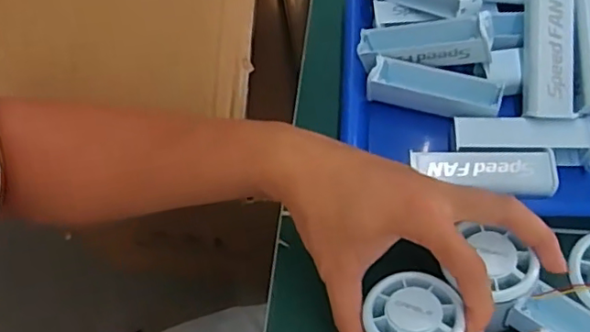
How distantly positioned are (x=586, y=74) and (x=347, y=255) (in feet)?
0.759

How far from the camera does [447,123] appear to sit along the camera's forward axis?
45.5 cm

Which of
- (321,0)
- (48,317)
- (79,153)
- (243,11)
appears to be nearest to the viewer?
(79,153)

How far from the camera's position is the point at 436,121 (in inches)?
18.07

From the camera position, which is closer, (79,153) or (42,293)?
(79,153)

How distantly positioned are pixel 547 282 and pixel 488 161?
101 mm

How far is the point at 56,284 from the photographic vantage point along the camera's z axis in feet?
4.155

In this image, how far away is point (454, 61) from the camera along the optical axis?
0.448 meters

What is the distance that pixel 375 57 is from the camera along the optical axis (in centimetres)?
45.8

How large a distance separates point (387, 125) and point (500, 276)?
0.180m

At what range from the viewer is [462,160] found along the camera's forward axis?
411mm

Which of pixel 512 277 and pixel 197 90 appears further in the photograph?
pixel 197 90

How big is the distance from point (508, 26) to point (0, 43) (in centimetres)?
39.6

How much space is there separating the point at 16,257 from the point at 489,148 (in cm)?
113.6

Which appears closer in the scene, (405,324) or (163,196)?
(405,324)

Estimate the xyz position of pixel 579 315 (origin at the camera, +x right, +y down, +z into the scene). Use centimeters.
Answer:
(16.6, 8.7, 32.9)

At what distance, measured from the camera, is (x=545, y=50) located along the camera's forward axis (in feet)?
1.394

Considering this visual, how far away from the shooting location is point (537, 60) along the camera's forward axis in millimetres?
426

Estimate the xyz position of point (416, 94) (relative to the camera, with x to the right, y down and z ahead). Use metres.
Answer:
(0.094, -0.055, 0.447)

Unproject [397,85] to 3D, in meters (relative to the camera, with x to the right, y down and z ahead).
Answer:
(0.079, -0.062, 0.447)

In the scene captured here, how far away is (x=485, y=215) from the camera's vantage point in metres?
0.326

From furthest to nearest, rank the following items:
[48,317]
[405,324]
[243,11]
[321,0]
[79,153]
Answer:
[48,317] > [321,0] > [243,11] > [79,153] > [405,324]
